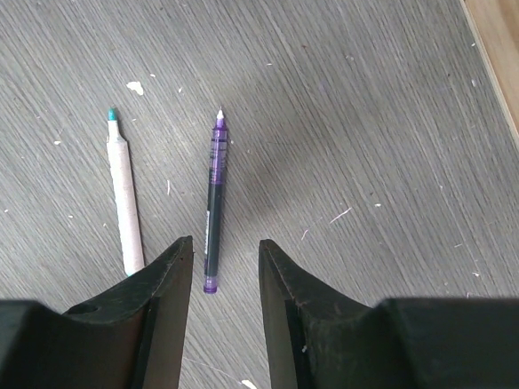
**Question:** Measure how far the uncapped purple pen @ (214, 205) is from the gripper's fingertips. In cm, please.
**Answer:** about 7.7 cm

